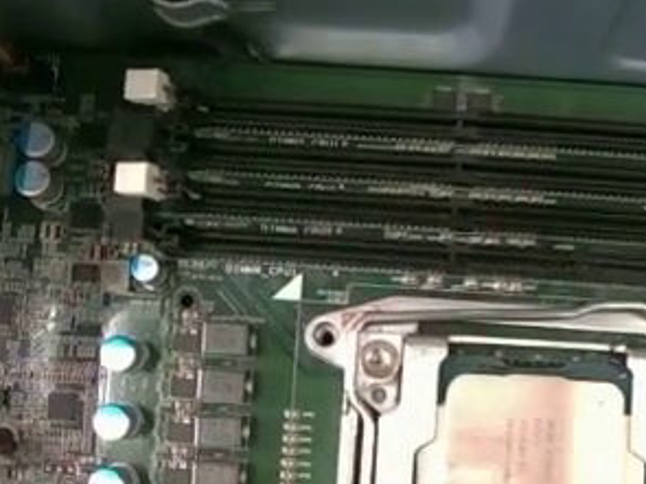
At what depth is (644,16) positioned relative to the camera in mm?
175

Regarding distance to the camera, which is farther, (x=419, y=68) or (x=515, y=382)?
(x=419, y=68)

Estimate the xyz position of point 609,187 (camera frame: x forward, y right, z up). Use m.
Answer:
(0.194, 0.065, 0.012)

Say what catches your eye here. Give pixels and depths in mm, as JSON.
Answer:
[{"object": "cpu", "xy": [528, 482], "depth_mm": 179}]

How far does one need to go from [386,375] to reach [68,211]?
0.271 feet

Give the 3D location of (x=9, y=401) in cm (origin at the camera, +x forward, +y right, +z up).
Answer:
(20.0, -7.1, -3.7)

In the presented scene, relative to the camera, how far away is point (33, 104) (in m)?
0.213

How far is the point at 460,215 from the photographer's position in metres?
0.196

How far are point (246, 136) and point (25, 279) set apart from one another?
6.0cm

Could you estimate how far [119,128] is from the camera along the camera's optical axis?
202 millimetres

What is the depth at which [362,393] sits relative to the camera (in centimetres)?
19.0

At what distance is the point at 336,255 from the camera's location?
0.197m

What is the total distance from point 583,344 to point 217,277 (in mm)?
83

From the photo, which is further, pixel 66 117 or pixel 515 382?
pixel 66 117

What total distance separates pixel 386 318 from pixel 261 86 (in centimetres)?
6.2

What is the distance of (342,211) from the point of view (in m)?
0.198

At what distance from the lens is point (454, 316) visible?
191 mm

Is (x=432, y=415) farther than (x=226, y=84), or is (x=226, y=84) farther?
(x=226, y=84)
